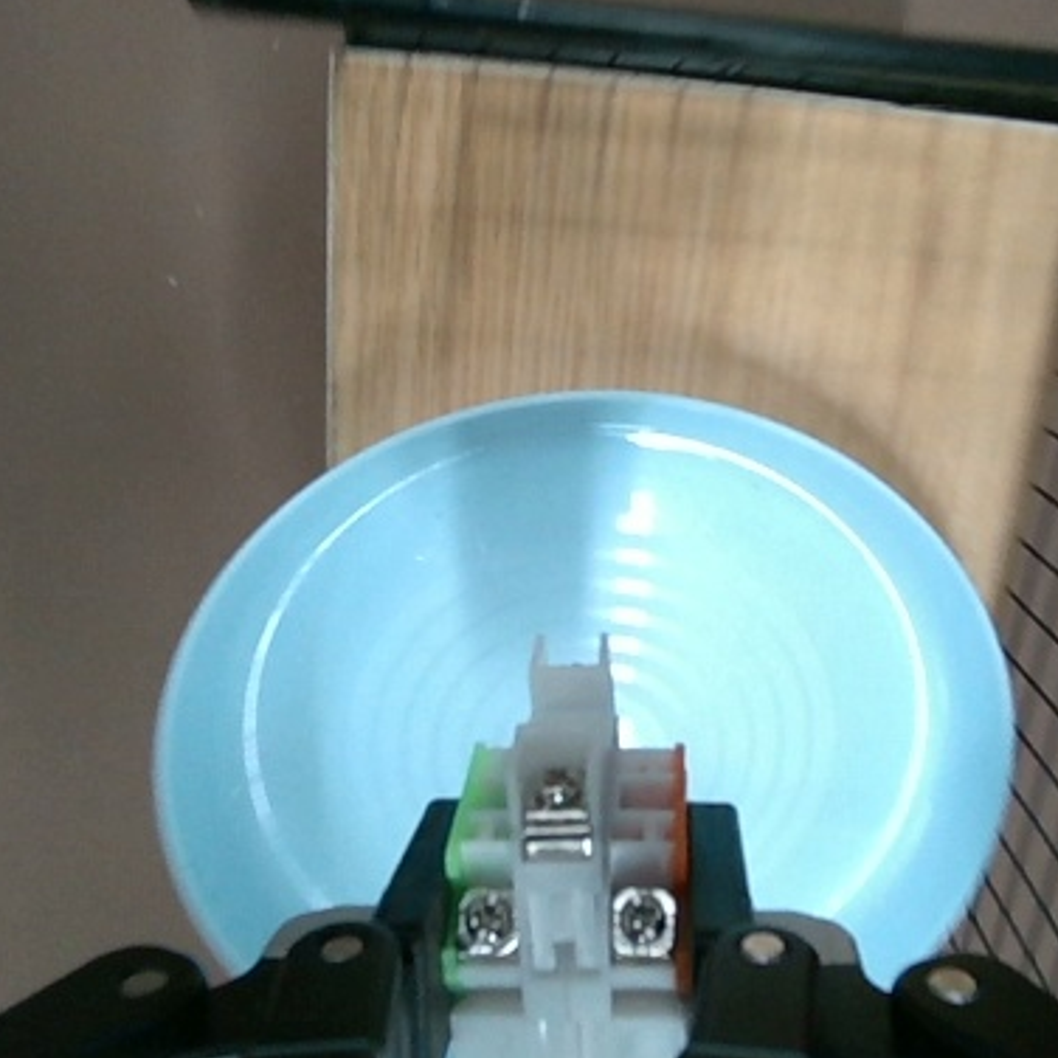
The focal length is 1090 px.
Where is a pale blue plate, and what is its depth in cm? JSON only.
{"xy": [797, 628], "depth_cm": 24.8}
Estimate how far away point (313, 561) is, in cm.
22.7
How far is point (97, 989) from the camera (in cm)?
10.8
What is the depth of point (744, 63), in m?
0.25
